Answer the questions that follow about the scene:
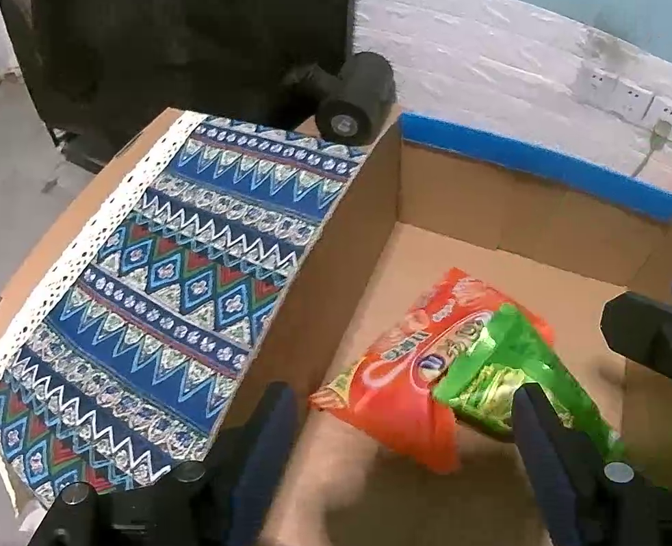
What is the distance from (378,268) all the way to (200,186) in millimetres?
200

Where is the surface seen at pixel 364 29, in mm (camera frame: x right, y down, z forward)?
(45, -550, 835)

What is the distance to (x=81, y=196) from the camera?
1.269 ft

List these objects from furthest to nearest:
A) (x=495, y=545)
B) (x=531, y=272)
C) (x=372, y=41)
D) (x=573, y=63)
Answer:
(x=372, y=41)
(x=573, y=63)
(x=531, y=272)
(x=495, y=545)

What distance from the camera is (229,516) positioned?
69mm

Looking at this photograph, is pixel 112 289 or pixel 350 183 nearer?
pixel 350 183

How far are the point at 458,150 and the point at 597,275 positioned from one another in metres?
0.164

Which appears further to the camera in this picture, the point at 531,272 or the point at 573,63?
the point at 573,63

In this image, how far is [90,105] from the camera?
0.594m

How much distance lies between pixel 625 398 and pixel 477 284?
147mm

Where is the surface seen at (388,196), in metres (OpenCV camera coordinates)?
(0.040, -0.059, 0.319)

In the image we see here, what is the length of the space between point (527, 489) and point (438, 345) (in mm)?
115

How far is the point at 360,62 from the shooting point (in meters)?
0.833

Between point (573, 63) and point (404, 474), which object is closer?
point (404, 474)

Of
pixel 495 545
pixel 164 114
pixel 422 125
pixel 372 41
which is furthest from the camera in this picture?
pixel 372 41

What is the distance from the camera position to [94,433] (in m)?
0.249

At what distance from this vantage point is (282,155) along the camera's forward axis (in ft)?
1.347

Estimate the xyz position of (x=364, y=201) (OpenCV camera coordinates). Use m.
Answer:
(0.018, -0.046, 0.269)

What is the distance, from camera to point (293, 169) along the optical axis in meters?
0.403

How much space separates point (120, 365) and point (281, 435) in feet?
0.824

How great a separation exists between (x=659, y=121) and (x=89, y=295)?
998 mm

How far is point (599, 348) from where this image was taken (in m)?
0.279

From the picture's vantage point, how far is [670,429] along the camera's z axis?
173 millimetres
